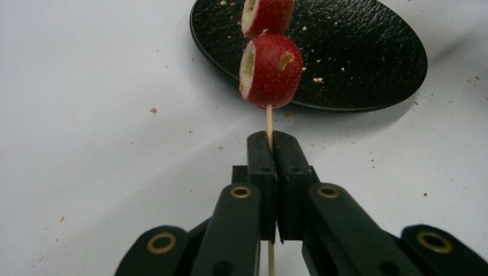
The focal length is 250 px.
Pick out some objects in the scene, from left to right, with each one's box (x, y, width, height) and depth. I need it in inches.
- black plate: [190, 0, 237, 112]; 8.8 in
- red fruit piece: [239, 34, 64, 74]; 3.7 in

